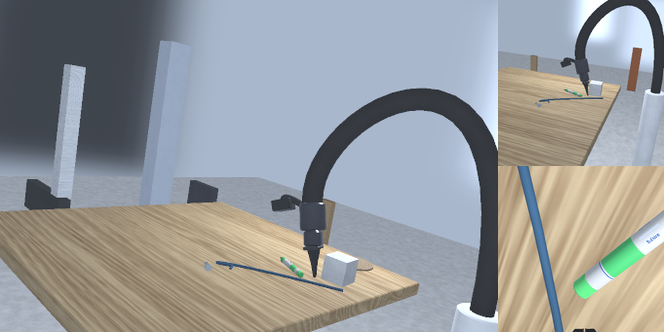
<question>What's the z-distance of the marker @ x=661, y=227 from the camera in millimetres? Answer in JSON.</question>
<answer>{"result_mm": 108}</answer>
<question>Tell me the distance between the surface at x=499, y=231 and the marker @ x=661, y=227. In millimetres, please. Answer in JSON.</question>
<answer>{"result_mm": 95}</answer>
<question>In three-dimensional space, how far apart are the surface at x=532, y=306 and the surface at x=524, y=327 in millimetres? Answer in JSON.</question>
<answer>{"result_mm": 20}</answer>
